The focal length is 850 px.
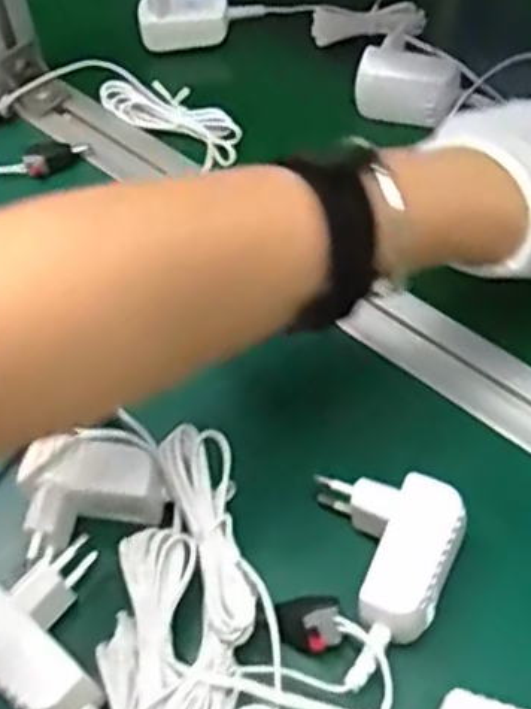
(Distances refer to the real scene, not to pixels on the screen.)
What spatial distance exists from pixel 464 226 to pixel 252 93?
1.004 ft

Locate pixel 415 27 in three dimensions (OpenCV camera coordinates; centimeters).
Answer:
(10.3, -22.4, 58.0)

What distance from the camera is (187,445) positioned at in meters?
0.348

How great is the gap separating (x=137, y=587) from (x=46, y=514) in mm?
55

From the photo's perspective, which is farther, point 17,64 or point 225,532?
point 17,64

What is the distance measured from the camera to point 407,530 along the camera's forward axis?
1.109 feet

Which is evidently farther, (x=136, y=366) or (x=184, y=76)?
(x=184, y=76)

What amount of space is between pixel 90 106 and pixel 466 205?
31.8cm

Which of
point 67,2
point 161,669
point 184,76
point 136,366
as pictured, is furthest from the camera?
point 67,2

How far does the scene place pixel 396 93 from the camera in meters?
0.505

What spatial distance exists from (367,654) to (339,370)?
0.132 meters

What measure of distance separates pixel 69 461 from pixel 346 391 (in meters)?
0.133

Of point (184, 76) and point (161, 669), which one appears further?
point (184, 76)

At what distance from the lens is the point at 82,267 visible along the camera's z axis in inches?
9.94

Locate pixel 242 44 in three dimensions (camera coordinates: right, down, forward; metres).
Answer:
(-0.016, -0.216, 0.585)

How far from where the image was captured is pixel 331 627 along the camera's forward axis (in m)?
0.334

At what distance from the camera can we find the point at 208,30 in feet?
1.864

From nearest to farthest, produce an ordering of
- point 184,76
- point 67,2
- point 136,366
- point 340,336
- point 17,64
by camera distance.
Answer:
point 136,366
point 340,336
point 17,64
point 184,76
point 67,2

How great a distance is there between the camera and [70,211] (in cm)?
26.4

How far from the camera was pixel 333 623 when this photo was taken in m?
0.334

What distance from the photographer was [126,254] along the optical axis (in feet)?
0.847

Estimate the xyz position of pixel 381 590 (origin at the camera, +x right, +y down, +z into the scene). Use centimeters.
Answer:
(4.3, 8.8, 32.6)

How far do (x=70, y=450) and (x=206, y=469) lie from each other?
0.061 meters
